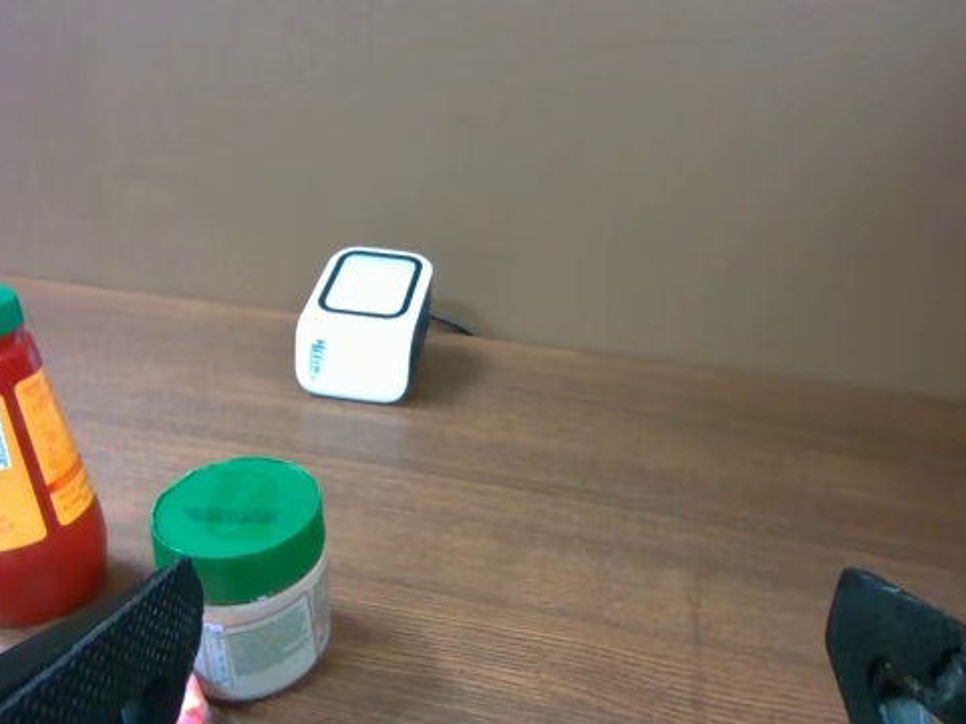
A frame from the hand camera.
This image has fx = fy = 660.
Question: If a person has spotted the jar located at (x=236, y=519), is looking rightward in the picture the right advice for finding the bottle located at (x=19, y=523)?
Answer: no

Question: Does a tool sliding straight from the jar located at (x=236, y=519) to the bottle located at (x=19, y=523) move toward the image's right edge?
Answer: no

